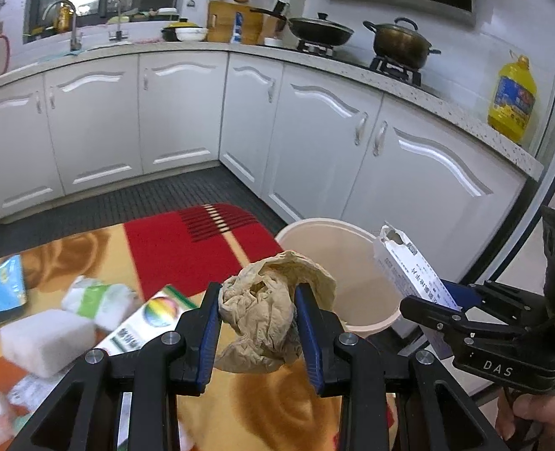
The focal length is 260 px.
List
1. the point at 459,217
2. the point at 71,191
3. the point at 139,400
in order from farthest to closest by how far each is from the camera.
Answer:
the point at 71,191
the point at 459,217
the point at 139,400

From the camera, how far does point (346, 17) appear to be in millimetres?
1066

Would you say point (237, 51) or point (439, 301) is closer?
point (439, 301)

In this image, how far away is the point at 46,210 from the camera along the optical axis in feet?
3.108

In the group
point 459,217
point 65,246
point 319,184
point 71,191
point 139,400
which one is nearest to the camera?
point 139,400

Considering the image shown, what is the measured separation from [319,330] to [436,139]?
64.3 cm

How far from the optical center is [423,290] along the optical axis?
17.0cm

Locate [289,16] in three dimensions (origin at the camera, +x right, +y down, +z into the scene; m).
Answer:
(0.100, -1.282, 1.206)

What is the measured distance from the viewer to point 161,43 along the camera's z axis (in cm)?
86.5

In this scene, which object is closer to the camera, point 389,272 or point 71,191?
point 389,272

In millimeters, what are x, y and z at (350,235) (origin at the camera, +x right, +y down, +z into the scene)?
(157, 22, 543)

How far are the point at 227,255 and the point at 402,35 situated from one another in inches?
36.80

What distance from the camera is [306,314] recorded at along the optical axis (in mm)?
92

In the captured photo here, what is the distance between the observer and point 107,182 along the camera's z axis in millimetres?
1122

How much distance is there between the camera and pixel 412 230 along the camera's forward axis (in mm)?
664

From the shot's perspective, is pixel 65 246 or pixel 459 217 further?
pixel 459 217

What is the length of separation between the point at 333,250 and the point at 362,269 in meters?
0.079

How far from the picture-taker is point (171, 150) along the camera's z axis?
1269 mm

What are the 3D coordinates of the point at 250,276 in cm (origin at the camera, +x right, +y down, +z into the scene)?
(-1.2, 2.3, 11.4)

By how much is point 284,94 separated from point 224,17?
30.76 inches

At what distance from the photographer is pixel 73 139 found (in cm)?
87.7

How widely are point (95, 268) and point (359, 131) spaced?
0.734 metres

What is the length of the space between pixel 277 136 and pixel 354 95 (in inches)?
16.28
